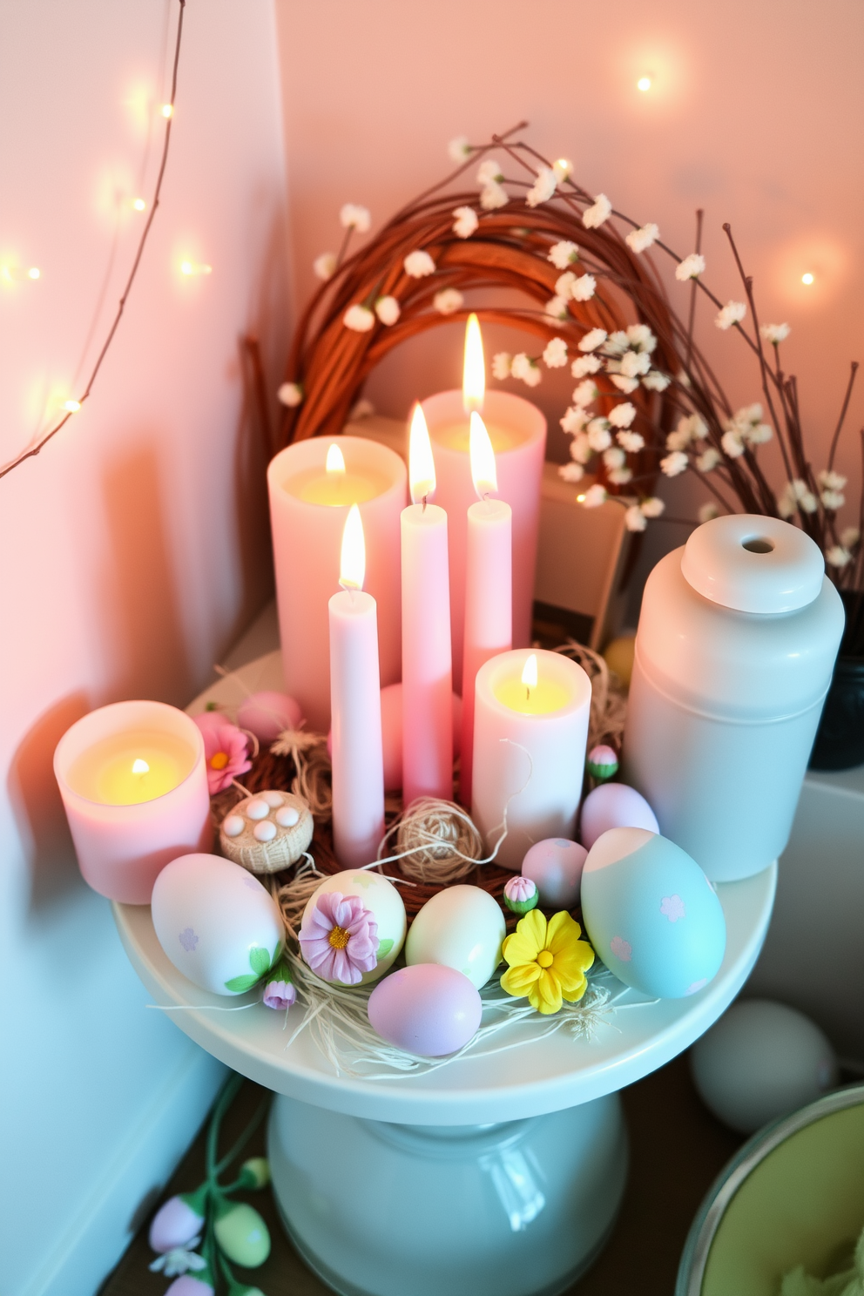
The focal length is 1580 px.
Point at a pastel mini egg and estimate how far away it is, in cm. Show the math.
Position in the image: (651, 914)
Edges: (606, 833), (696, 992)
Apparent size = sqrt((696 - 606)**2 + (992 - 833)**2) = 183 px
Actual size ~ 6.7 cm
Distance from the camera = focal length * actual size / apparent size = 1580 * 6.7 / 183 = 57.8 cm
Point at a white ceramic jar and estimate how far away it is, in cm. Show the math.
Position in the image: (731, 687)
Edges: (707, 874), (752, 516)
Apparent size = sqrt((752 - 707)**2 + (874 - 516)**2) = 361 px
Actual size ~ 13.6 cm
Distance from the camera = focal length * actual size / apparent size = 1580 * 13.6 / 361 = 59.5 cm
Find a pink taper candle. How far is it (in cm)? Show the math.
Position in the image: (425, 635)
Edges: (417, 406), (429, 794)
Apparent size = sqrt((429 - 417)**2 + (794 - 406)**2) = 388 px
Actual size ~ 15.1 cm
Distance from the camera = focal length * actual size / apparent size = 1580 * 15.1 / 388 = 61.5 cm
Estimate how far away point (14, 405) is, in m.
0.593
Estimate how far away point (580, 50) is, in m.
0.663
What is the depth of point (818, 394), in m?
0.704
